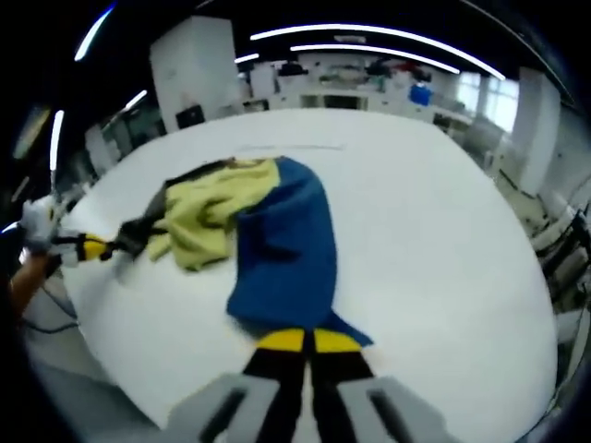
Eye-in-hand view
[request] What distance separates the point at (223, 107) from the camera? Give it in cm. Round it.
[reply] The point at (223, 107) sits about 230 cm away.
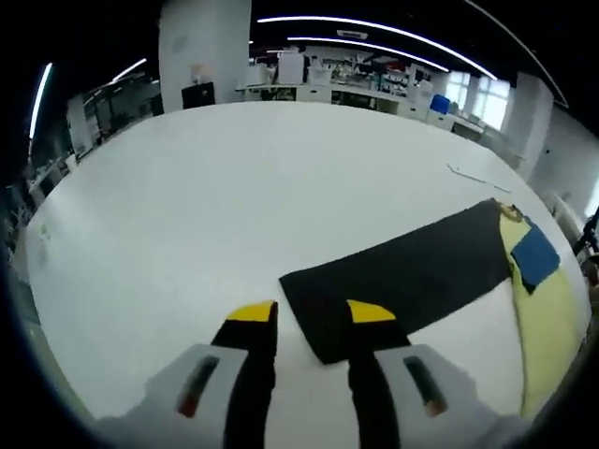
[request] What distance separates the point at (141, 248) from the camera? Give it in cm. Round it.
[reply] The point at (141, 248) sits about 18 cm away.
